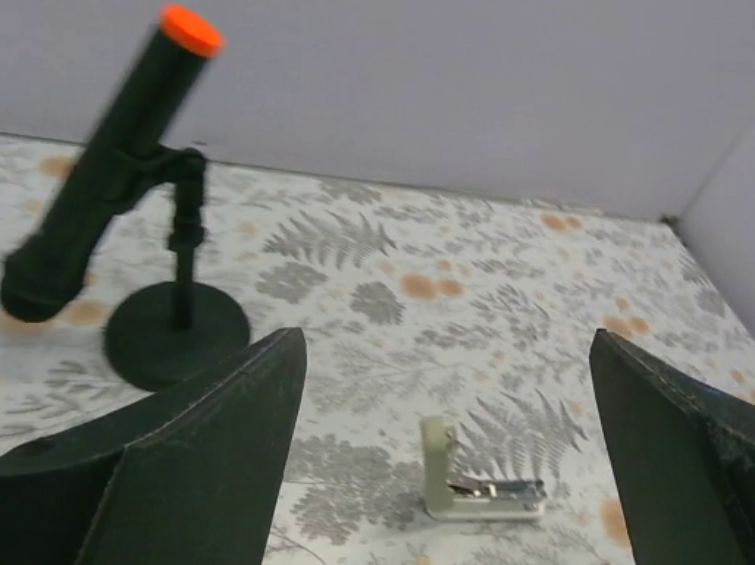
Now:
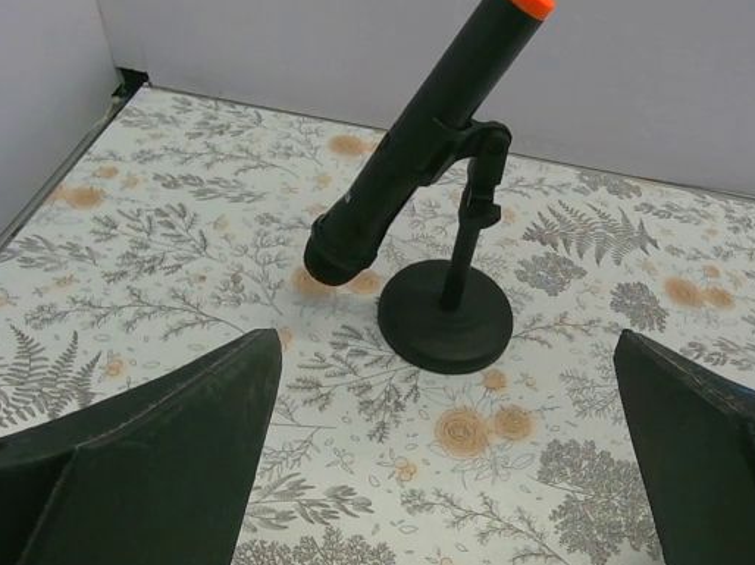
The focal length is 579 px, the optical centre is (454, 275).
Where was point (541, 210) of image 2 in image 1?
[282, 222]
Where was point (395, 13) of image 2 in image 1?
[103, 27]
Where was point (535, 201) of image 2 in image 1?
[276, 213]
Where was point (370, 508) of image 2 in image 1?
hidden
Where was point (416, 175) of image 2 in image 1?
[107, 204]
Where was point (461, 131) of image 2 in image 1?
[150, 160]
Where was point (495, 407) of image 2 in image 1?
hidden
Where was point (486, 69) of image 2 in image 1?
[162, 103]
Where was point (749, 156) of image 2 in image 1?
[474, 159]
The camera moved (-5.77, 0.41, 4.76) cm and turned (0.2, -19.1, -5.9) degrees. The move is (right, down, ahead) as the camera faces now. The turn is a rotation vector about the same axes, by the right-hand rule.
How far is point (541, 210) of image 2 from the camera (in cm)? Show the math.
Match in image 1: (282, 222)
Lens distortion: small
Corrected for the turn = (282, 222) rotated by (-0.2, 19.1, 5.9) degrees = (485, 219)
Parallax in x = 485 − 541 = -56 px
Pixels from centre = 485 − 454 = 31 px
Depth = (focal length × move right − pixels from centre × move ahead) ÷ parallax = (579 × (-5.77) − 31 × 4.76) ÷ (-56) = (-3340.83 − 147.56) ÷ (-56) = -3488.39 ÷ (-56) = 62.3 cm
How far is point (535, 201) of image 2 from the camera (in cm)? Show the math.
Match in image 1: (276, 213)
Lens distortion: small
Corrected for the turn = (276, 213) rotated by (-0.2, 19.1, 5.9) degrees = (481, 210)
Parallax in x = 481 − 535 = -54 px
Pixels from centre = 481 − 454 = 27 px
Depth = (focal length × move right − pixels from centre × move ahead) ÷ parallax = (579 × (-5.77) − 27 × 4.76) ÷ (-54) = (-3340.83 − 128.52) ÷ (-54) = -3469.35 ÷ (-54) = 64.2 cm
